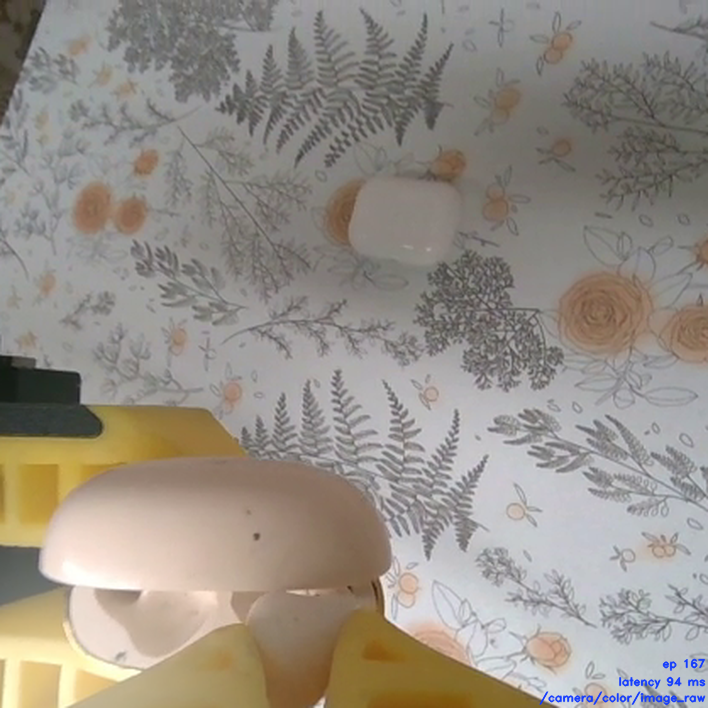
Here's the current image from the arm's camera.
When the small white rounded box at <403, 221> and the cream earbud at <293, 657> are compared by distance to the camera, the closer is the cream earbud.
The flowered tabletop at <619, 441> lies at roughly 0.306 metres from the camera.
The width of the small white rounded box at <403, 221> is 0.057 metres.
